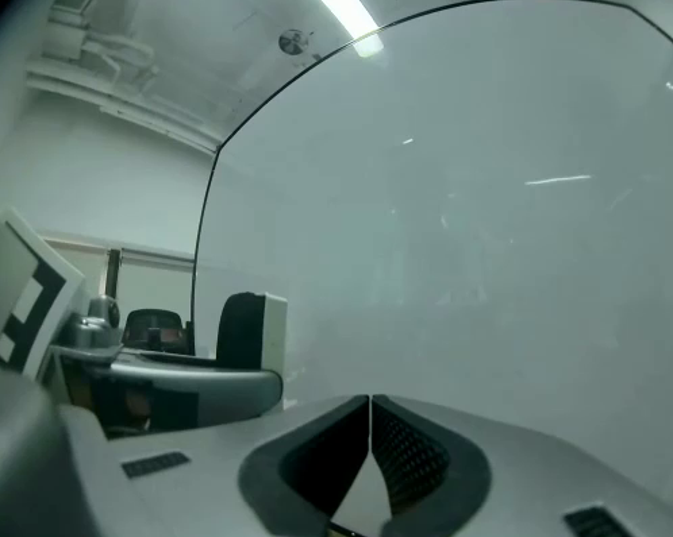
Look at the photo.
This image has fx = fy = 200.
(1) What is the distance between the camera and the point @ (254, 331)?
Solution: In this image, the depth of the point @ (254, 331) is roughly 13.1 cm.
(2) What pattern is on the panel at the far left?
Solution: Black-and-white blocky marker pattern
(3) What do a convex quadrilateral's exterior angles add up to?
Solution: They add up to 360 degrees, taking one at each vertex.
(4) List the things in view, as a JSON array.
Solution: ["gripper fingers", "large whitish panel", "ceiling light", "ceiling pipes", "black-and-white marker", "grey equipment", "wall"]
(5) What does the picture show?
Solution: A wide-angle view from a gripper shows its dark fingers in front of a large, plain whitish panel, with grey equipment and a black-and-white marker at left and a lit ceiling above.
